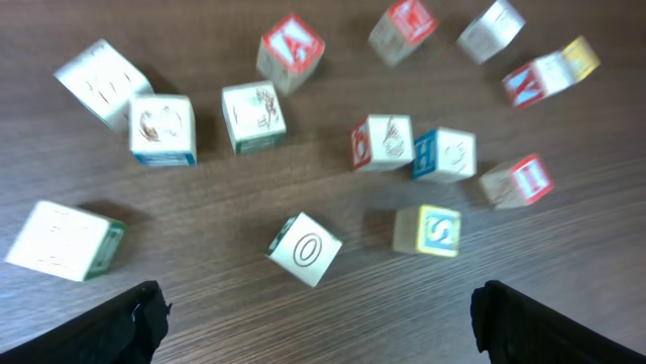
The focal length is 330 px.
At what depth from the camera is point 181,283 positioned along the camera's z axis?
0.19 meters

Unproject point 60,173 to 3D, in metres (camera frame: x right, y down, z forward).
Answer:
(-0.150, -0.005, 0.184)

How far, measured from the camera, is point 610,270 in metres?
0.29

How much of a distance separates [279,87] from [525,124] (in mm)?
222

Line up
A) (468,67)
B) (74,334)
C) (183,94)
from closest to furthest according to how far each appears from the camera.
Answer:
(74,334) < (183,94) < (468,67)

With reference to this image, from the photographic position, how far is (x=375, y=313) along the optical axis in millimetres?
221

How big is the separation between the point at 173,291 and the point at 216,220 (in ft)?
0.15

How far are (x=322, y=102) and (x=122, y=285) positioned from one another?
17.1cm

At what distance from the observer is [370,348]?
0.708ft

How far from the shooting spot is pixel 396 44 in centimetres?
24.5

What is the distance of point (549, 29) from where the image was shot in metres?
0.33

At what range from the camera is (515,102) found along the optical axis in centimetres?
29.2

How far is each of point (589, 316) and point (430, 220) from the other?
0.19 m

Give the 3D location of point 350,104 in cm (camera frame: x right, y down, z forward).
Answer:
(2.0, -5.8, 24.5)

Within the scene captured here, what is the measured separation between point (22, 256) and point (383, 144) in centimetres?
19.6

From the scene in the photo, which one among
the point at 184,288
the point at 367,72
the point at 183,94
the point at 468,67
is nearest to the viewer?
the point at 184,288

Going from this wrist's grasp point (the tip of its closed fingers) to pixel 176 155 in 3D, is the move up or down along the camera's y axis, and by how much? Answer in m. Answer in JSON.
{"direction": "up", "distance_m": 0.049}

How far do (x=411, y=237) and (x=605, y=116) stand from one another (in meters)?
0.27

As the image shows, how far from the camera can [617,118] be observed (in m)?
0.33

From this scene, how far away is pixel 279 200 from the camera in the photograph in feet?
0.71

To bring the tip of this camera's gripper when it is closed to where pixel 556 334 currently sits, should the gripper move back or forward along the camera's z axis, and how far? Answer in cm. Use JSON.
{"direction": "back", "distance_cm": 3.0}

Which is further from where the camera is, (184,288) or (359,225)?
(359,225)

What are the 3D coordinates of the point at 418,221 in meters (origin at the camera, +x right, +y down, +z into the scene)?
(0.060, 0.025, 0.209)

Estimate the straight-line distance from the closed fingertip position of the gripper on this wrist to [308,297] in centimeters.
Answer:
12.2

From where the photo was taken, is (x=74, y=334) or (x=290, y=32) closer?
(x=74, y=334)

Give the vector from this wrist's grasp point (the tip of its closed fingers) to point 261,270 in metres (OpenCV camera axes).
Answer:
(-0.038, 0.021, 0.110)
